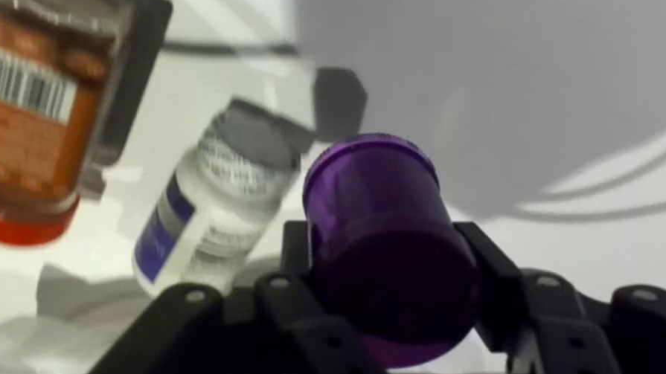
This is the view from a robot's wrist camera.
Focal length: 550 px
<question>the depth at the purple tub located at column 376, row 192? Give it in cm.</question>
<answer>15.0 cm, roughly.</answer>
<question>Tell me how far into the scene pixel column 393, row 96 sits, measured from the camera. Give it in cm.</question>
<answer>The depth is 23.1 cm.</answer>
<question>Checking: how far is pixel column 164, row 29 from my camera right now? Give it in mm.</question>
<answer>About 205 mm from the camera.</answer>
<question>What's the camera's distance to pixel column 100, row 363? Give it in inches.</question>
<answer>Pixel column 100, row 363 sits about 3.7 in away.</answer>
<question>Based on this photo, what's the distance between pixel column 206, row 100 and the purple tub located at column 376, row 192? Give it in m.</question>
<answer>approx 0.106 m</answer>
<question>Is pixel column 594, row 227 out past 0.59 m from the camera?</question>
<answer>no</answer>
